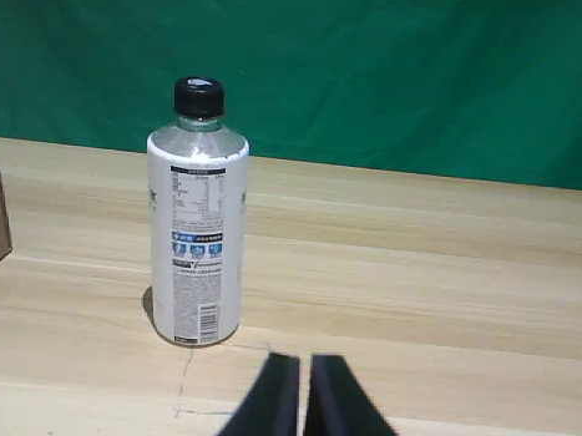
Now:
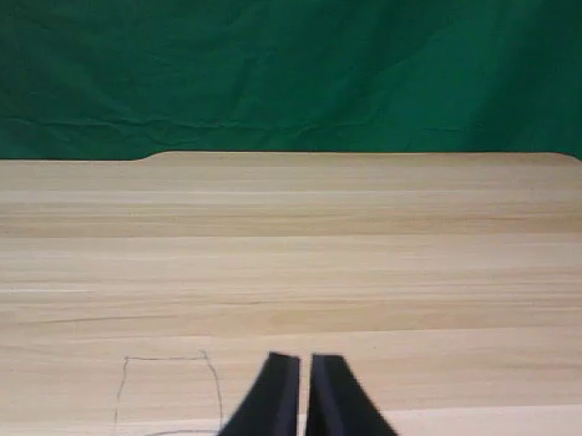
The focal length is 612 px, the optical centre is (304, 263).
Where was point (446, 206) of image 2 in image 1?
[517, 235]
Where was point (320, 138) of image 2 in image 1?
[391, 162]
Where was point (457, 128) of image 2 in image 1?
[531, 166]
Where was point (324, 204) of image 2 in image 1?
[394, 221]
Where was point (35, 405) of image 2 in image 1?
[107, 371]
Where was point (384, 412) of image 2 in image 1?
[441, 423]
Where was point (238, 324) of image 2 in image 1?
[303, 322]
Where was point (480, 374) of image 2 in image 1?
[542, 399]
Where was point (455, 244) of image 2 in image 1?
[523, 273]
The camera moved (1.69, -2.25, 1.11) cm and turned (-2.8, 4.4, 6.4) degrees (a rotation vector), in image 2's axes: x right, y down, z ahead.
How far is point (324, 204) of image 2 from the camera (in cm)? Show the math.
Match in image 1: (394, 221)
Lens distortion: small
With the camera's turn undone = (394, 221) rotated by (2.8, -4.4, -6.4) degrees = (340, 184)
Shift in y = 184 - 204 = -20 px
Pixels from centre = 184 - 263 = -79 px
Depth = (focal length * move down - pixels from centre * move ahead) / shift = (612 * (-2.25) - (-79) * 1.11) / (-20) = (-1377 - (-87.69)) / (-20) = -1289.31 / (-20) = 64.5 cm
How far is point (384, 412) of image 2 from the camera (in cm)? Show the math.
Match in image 1: (441, 423)
Lens distortion: small
With the camera's turn undone = (441, 423) rotated by (2.8, -4.4, -6.4) degrees = (406, 376)
Shift in y = 376 - 412 = -36 px
Pixels from centre = 376 - 263 = 113 px
Depth = (focal length * move down - pixels from centre * move ahead) / shift = (612 * (-2.25) - 113 * 1.11) / (-36) = (-1377 - 125.43) / (-36) = -1502.43 / (-36) = 41.7 cm
